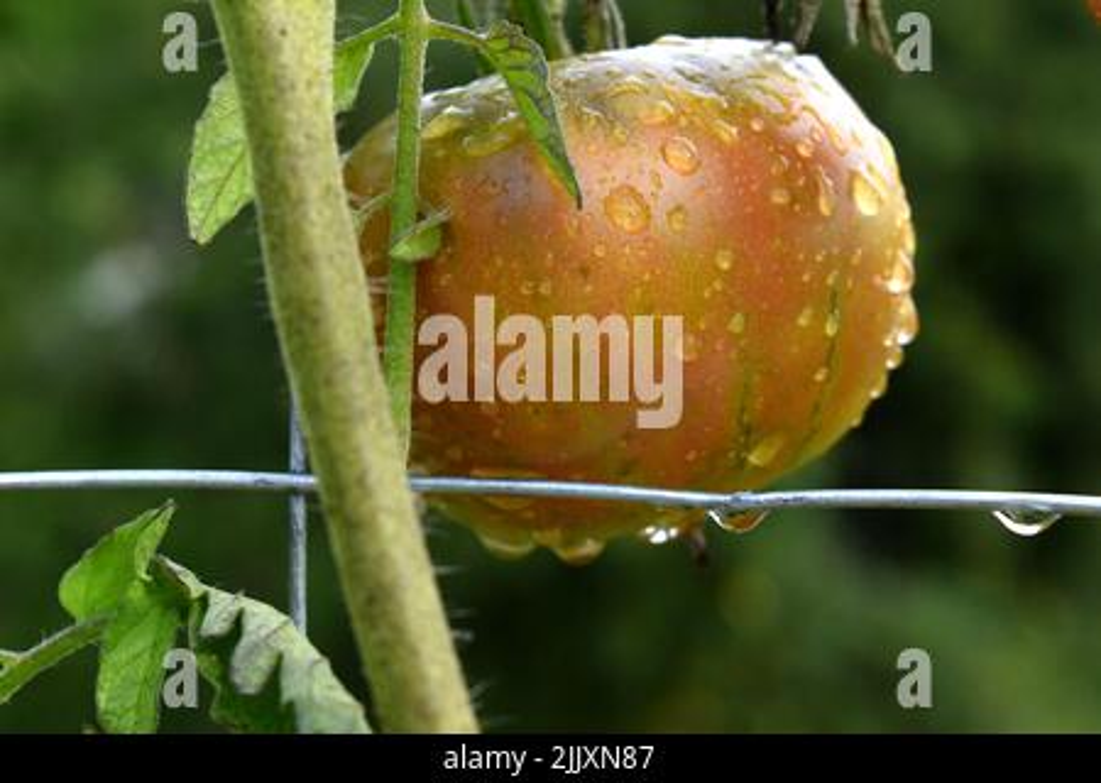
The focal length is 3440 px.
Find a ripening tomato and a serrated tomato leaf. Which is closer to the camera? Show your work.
Ripening tomato: at (666, 243), depth ≈ 47.3 cm
Serrated tomato leaf: at (263, 666), depth ≈ 40.2 cm
Comparison: 40.2 < 47.3
Answer: serrated tomato leaf
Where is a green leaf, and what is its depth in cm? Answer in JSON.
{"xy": [233, 150], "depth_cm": 47.7}
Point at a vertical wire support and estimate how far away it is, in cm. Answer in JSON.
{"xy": [297, 527], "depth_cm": 49.7}
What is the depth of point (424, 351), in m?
0.48
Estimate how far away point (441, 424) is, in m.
0.49
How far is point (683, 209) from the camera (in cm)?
47.4
